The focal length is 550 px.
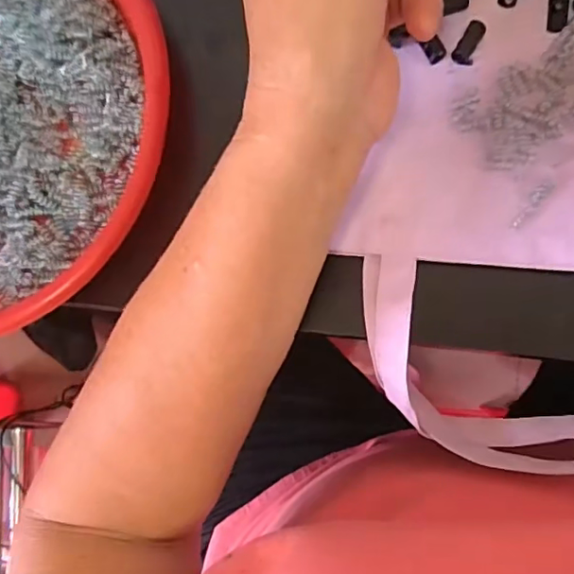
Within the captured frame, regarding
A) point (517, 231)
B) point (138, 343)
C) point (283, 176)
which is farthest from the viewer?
point (517, 231)

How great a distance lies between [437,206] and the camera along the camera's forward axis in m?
0.277

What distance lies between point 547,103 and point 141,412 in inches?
9.45

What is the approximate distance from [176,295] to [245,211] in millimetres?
47

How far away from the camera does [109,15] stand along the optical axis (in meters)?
0.324

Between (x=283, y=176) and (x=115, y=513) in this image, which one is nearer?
(x=283, y=176)

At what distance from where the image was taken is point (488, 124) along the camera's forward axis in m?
0.285

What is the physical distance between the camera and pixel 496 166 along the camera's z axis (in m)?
0.279

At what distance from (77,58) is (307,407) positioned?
0.296 m

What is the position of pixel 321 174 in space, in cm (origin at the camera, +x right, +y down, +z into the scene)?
(1.4, -4.0, 22.3)

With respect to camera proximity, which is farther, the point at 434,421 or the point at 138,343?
the point at 434,421

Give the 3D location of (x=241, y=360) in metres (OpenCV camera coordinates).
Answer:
(-0.020, 0.035, 0.242)

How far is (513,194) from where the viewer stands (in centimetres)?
27.6

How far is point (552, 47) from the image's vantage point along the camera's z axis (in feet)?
0.948

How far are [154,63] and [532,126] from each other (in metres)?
0.186

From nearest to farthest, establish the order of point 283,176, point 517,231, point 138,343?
1. point 283,176
2. point 138,343
3. point 517,231

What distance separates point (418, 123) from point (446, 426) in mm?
157

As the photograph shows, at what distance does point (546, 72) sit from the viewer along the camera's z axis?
28.6cm

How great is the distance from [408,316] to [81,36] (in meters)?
0.224

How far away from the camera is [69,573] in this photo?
23.4cm

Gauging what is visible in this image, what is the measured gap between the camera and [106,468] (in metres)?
0.247

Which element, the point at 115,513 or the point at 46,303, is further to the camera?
the point at 46,303

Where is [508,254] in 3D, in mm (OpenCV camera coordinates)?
(107, -12, 271)
